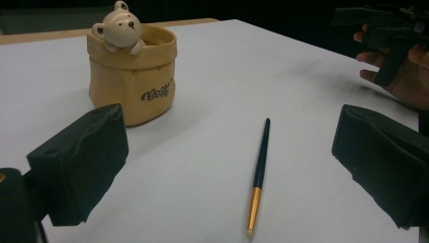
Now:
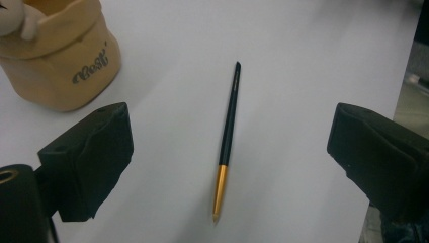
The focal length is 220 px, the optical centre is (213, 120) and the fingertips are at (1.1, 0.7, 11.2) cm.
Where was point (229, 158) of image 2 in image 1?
[263, 183]
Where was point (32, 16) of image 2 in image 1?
[140, 43]
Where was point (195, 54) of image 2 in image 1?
[232, 108]
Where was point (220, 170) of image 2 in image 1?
[254, 192]
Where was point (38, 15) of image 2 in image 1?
[143, 44]
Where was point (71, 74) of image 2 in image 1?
[142, 91]
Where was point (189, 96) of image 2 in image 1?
[226, 134]
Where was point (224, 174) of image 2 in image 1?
[258, 195]
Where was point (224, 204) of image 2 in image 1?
[258, 221]
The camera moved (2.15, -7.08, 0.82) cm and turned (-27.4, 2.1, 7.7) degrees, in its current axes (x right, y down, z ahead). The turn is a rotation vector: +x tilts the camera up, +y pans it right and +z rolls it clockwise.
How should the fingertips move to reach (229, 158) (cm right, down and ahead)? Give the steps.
In image 1: (263, 183)
Lens distortion: small
Without the rotation = (263, 183) rotated by (27.4, -2.1, -7.7) degrees = (255, 69)
Parallax in y = 69 - 158 = -89 px
Pixels from centre = 69 - 120 = -51 px
Depth = (focal length * move down - pixels from centre * move ahead) / parallax = (220 * (-7.08) - (-51) * 0.82) / (-89) = (-1557.6 - (-41.82)) / (-89) = -1515.78 / (-89) = 17.0 cm
Right of the camera = (x - centre x) * depth / focal length = (229 - 213) * 17.0 / 220 = 1.2 cm
Down from the camera = (y - centre y) * depth / focal length = (158 - 120) * 17.0 / 220 = 2.9 cm
From the fingertips = (right, down, depth) - fingertips = (1.2, 2.9, 17.0) - (1.1, 0.7, 11.2) = (0.1, 2.2, 5.8) cm
Between the fingers? no
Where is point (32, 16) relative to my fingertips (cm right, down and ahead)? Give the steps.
In image 1: (140, 43)
Lens distortion: small
Without the rotation = (140, 43) rotated by (27.4, -2.1, -7.7) degrees = (80, -98)
Parallax in y = -98 - 16 = -114 px
Pixels from centre = -98 - 120 = -218 px
Depth = (focal length * move down - pixels from centre * move ahead) / parallax = (220 * (-7.08) - (-218) * 0.82) / (-114) = (-1557.6 - (-178.76)) / (-114) = -1378.84 / (-114) = 12.1 cm
Right of the camera = (x - centre x) * depth / focal length = (32 - 213) * 12.1 / 220 = -10.0 cm
Down from the camera = (y - centre y) * depth / focal length = (16 - 120) * 12.1 / 220 = -5.7 cm
From the fingertips = (right, down, depth) - fingertips = (-10.0, -5.7, 12.1) - (1.1, 0.7, 11.2) = (-11.1, -6.4, 0.9) cm
Between the fingers? no
